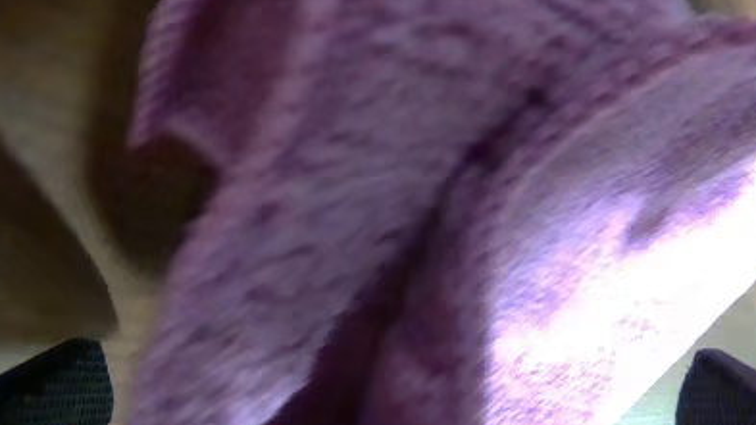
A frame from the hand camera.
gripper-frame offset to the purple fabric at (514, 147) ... 1.3 cm right; 4.6 cm up; 1.5 cm back
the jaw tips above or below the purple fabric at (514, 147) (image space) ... below
